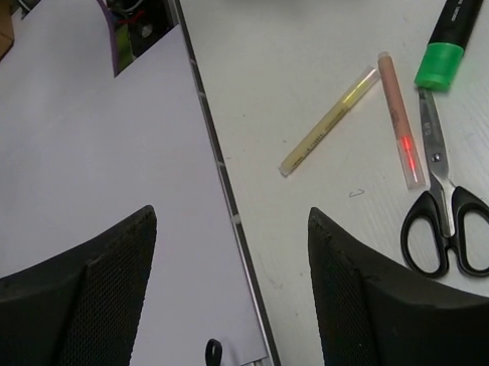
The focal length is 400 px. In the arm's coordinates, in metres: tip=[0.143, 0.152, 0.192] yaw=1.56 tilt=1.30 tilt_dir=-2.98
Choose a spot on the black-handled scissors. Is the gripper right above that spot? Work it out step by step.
Black-handled scissors: at (448, 202)
Going straight down, the gripper lands at: (367, 271)
Gap right in the picture ≈ 0.063 m
Gap up in the picture ≈ 0.042 m
Picture right, in the arm's axes = (cos(yaw), sin(yaw)) = (cos(1.56), sin(1.56)) = (0.011, 1.000)
Picture up, in the arm's axes = (-sin(yaw), cos(yaw)) = (-1.000, 0.011)
Move = gap right × picture right + gap up × picture up = 0.063 × (0.011, 1.000) + 0.042 × (-1.000, 0.011) = (-0.041, 0.063) m
Goal = tip + move = (0.143, 0.152) + (-0.041, 0.063) = (0.102, 0.215) m
Distance to move = √((-0.041)² + 0.063²) = 0.075 m
Lined up (within 0.02 m)? 0.075 ≥ 0.02, so no
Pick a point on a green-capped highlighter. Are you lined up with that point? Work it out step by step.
Green-capped highlighter: at (453, 22)
Going straight down, the gripper lands at: (367, 271)
Gap right in the picture ≈ 0.090 m
Gap up in the picture ≈ 0.178 m
Picture right, in the arm's axes = (cos(yaw), sin(yaw)) = (cos(1.56), sin(1.56)) = (0.011, 1.000)
Picture up, in the arm's axes = (-sin(yaw), cos(yaw)) = (-1.000, 0.011)
Move = gap right × picture right + gap up × picture up = 0.090 × (0.011, 1.000) + 0.178 × (-1.000, 0.011) = (-0.177, 0.092) m
Goal = tip + move = (0.143, 0.152) + (-0.177, 0.092) = (-0.034, 0.244) m
Distance to move = √((-0.177)² + 0.092²) = 0.199 m
Lined up (within 0.02 m)? 0.199 ≥ 0.02, so no
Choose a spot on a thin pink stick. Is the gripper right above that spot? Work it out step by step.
Thin pink stick: at (400, 123)
Going straight down, the gripper lands at: (367, 271)
Gap right in the picture ≈ 0.040 m
Gap up in the picture ≈ 0.109 m
Picture right, in the arm's axes = (cos(yaw), sin(yaw)) = (cos(1.56), sin(1.56)) = (0.011, 1.000)
Picture up, in the arm's axes = (-sin(yaw), cos(yaw)) = (-1.000, 0.011)
Move = gap right × picture right + gap up × picture up = 0.040 × (0.011, 1.000) + 0.109 × (-1.000, 0.011) = (-0.109, 0.041) m
Goal = tip + move = (0.143, 0.152) + (-0.109, 0.041) = (0.034, 0.193) m
Distance to move = √((-0.109)² + 0.041²) = 0.116 m
Lined up (within 0.02 m)? 0.116 ≥ 0.02, so no
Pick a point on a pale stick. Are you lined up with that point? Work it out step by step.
Pale stick: at (330, 121)
Going straight down, the gripper lands at: (367, 271)
Gap right in the picture ≈ -0.016 m
Gap up in the picture ≈ 0.127 m
Picture right, in the arm's axes = (cos(yaw), sin(yaw)) = (cos(1.56), sin(1.56)) = (0.011, 1.000)
Picture up, in the arm's axes = (-sin(yaw), cos(yaw)) = (-1.000, 0.011)
Move = gap right × picture right + gap up × picture up = -0.016 × (0.011, 1.000) + 0.127 × (-1.000, 0.011) = (-0.127, -0.015) m
Goal = tip + move = (0.143, 0.152) + (-0.127, -0.015) = (0.016, 0.137) m
Distance to move = √((-0.127)² + (-0.015)²) = 0.128 m
Lined up (within 0.02 m)? 0.128 ≥ 0.02, so no
